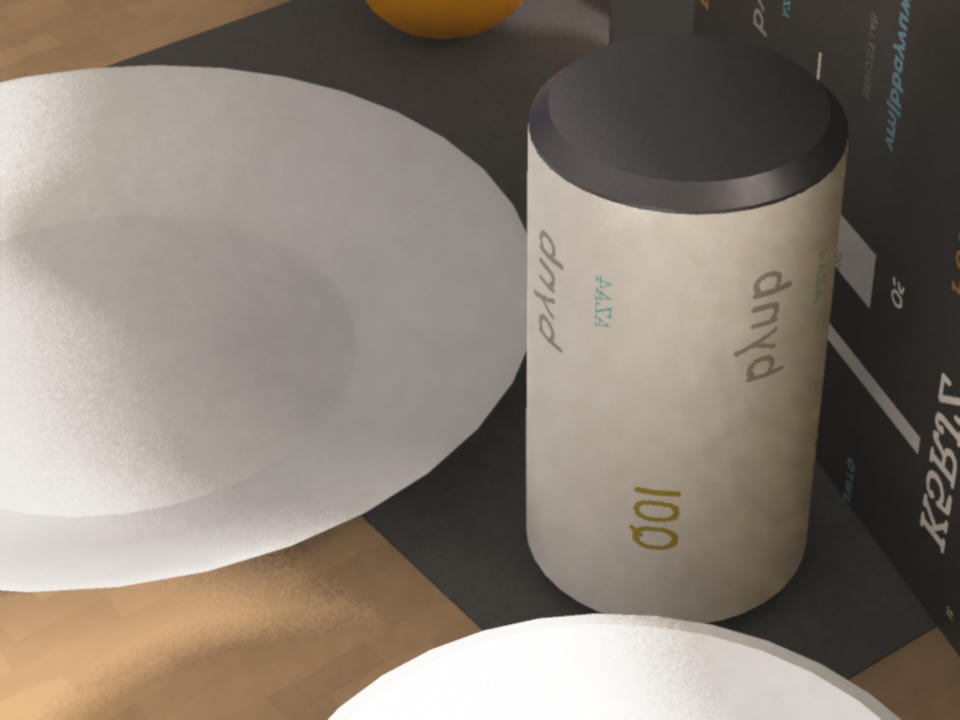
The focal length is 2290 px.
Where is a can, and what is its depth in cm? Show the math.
Location: (678, 322)
Endpoints: (527, 312), (826, 341)
Size in the image = √((826 − 527)² + (341 − 312)²) = 300 px
Actual size ≈ 6.4 cm
Distance = focal length × actual size ÷ size in the image = 2290 × 6.4 ÷ 300 = 48.9 cm
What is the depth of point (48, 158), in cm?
65.9
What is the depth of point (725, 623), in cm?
52.5
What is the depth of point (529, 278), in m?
0.493
